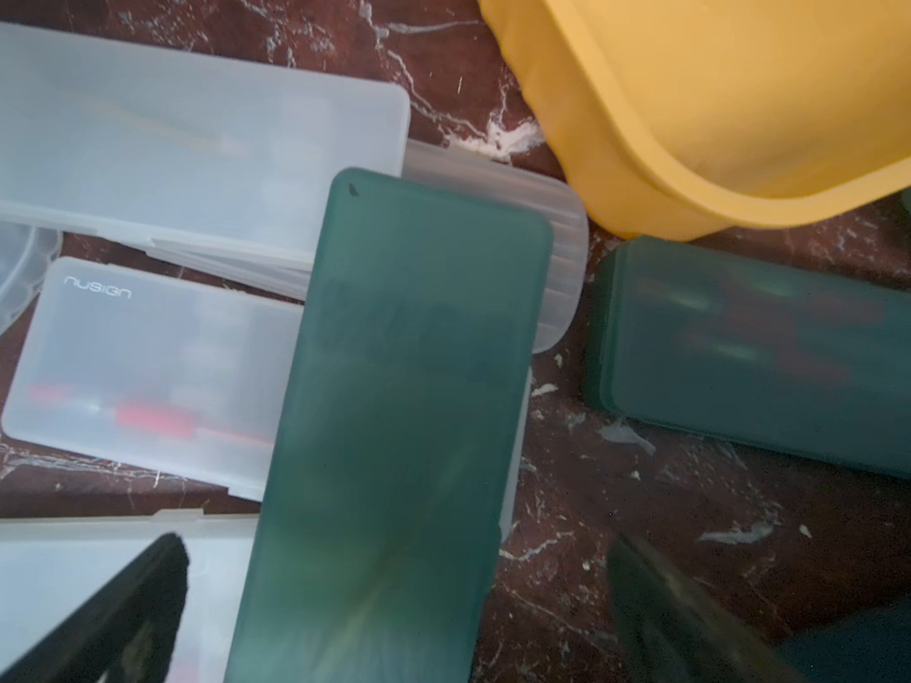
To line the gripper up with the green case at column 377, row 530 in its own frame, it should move 1 cm to the left and 2 cm down.
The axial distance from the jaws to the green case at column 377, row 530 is 2 cm.
